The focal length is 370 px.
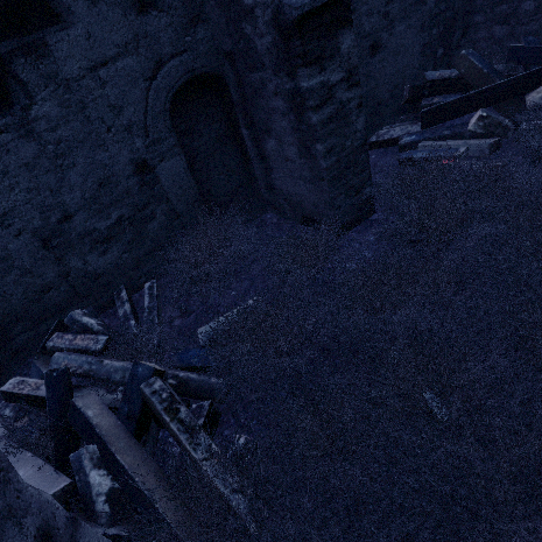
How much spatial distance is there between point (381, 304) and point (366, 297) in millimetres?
124

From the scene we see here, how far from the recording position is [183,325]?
3.90 m

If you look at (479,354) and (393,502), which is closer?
(393,502)

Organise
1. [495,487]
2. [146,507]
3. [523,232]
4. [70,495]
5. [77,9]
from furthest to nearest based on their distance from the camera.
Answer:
[77,9] → [523,232] → [70,495] → [146,507] → [495,487]

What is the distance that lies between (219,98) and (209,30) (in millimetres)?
669

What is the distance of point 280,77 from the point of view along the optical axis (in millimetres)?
3761

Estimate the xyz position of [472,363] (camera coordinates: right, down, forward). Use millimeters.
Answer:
(1189, 561, 2331)

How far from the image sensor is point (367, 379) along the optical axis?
2529mm

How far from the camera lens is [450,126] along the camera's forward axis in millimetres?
5577

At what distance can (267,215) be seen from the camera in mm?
5461

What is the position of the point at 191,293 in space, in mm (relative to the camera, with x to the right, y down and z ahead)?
(-887, 254, 4027)

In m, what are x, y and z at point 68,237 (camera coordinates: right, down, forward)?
(-2.33, -0.38, 4.08)

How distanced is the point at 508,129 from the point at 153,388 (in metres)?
5.07

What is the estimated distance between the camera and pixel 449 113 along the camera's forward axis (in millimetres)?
5525

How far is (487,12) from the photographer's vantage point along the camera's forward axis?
622 centimetres

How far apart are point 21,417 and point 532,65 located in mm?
7468

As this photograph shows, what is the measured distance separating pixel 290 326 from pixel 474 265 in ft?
5.06

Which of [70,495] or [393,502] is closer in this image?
[393,502]

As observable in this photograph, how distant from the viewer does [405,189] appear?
163 inches

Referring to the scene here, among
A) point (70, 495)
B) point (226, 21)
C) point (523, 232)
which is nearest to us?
point (70, 495)

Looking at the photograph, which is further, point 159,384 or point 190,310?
point 190,310

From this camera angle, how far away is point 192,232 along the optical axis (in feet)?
15.8

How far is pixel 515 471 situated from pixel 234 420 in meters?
1.74
